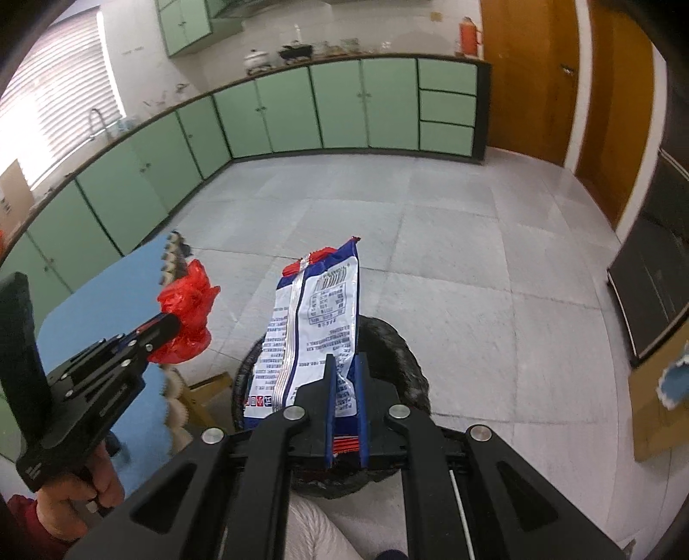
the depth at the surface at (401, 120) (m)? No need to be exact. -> 1.48 metres, roughly.
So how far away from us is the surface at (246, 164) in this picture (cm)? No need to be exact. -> 204 centimetres from the camera.
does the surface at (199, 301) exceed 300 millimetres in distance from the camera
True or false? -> False
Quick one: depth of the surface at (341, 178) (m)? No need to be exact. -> That's 1.56 metres.
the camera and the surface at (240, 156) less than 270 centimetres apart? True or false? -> True
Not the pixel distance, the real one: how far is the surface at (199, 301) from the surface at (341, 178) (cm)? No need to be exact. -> Roughly 154 centimetres in a straight line.
